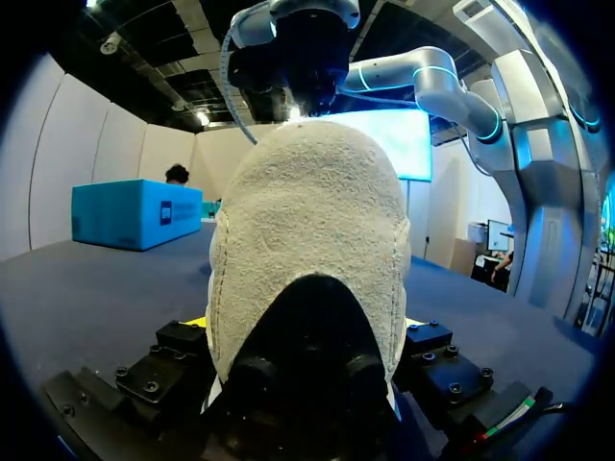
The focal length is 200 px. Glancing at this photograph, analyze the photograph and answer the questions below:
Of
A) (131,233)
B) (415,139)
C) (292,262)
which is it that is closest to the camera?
(292,262)

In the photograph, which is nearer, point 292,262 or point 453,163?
point 292,262

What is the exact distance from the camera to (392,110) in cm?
141.8

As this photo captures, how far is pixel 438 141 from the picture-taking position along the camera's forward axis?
290.2cm

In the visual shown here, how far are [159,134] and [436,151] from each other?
3.917m

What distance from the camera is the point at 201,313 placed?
15.7 centimetres

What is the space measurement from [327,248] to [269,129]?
2.567 m

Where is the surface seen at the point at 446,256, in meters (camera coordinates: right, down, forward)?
(2.100, 0.323, 2.502)

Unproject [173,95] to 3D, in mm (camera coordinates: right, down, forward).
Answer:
(-3011, -3186, 3058)

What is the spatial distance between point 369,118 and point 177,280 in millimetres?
1876

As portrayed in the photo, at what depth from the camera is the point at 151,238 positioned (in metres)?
0.335

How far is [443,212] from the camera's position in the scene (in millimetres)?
2426

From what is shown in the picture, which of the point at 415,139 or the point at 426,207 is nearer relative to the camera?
the point at 415,139

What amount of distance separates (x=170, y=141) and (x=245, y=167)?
2.959 m

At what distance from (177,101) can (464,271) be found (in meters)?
6.530

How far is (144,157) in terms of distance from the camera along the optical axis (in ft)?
5.903

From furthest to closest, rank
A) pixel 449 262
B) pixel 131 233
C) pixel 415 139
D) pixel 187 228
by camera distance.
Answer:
1. pixel 449 262
2. pixel 415 139
3. pixel 187 228
4. pixel 131 233

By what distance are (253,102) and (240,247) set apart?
486.5cm

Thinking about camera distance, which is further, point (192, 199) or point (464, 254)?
point (464, 254)

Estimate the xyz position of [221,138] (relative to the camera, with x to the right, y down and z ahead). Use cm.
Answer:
(-112.4, -128.9, 233.2)

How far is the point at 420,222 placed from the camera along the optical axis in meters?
2.243

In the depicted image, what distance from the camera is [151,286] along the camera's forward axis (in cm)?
18.2

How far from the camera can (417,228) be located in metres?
2.252
